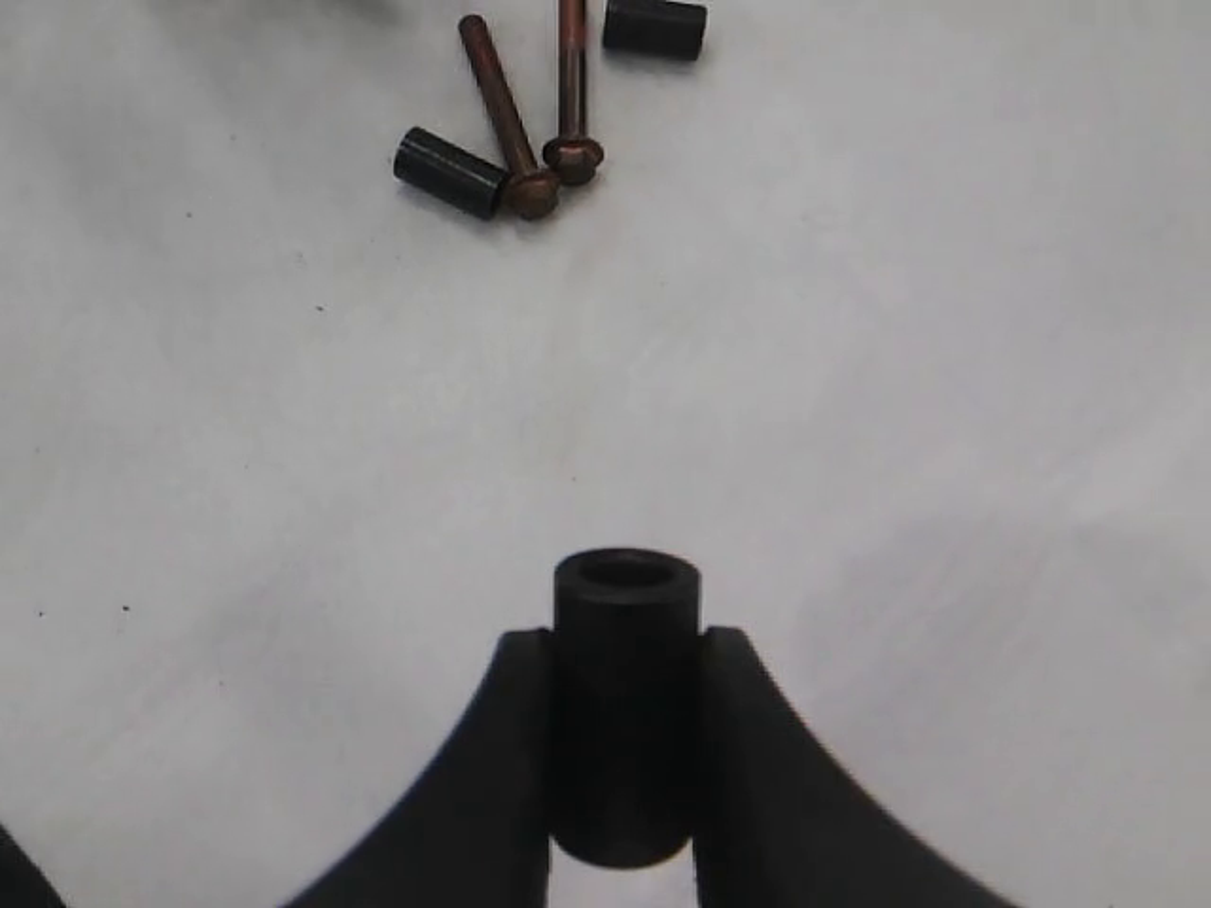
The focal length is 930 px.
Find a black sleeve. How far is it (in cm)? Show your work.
Location: (625, 708)
Edges: (626, 549), (626, 867)
Size in the image = 867 - 549 = 318 px
Actual size ≈ 3.6 cm
Depth = focal length * actual size / size in the image = 930 * 3.6 / 318 = 10.5 cm
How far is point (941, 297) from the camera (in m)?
0.33
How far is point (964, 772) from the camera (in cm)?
29.8
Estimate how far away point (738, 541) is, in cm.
30.2
